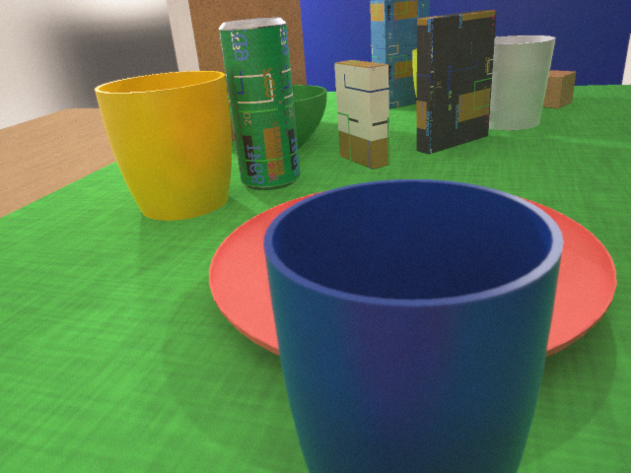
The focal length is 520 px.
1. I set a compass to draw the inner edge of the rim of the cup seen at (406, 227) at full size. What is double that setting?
2.4 inches.
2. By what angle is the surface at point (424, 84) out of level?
90 deg.
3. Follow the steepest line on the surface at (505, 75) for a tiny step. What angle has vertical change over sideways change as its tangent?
86 deg.
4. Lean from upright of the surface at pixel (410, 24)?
0 deg.
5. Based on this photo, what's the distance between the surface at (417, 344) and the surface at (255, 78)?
13.7 inches.
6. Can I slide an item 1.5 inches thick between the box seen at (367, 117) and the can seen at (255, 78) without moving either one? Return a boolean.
True
